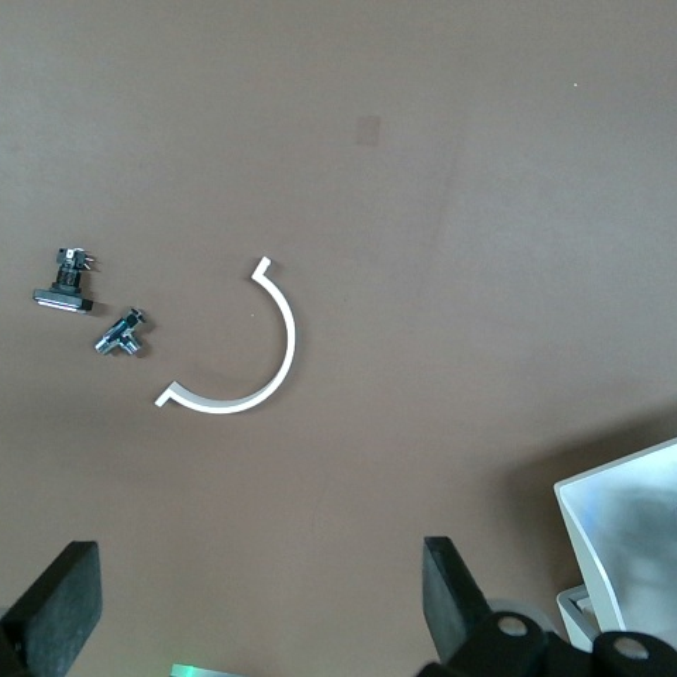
In order to align with the white curved strip, should the arm translate left or right? Answer: Left.
what's the forward distance to the white curved strip from the fingertips along the gripper's pointing direction
Round it. Answer: 42 centimeters.
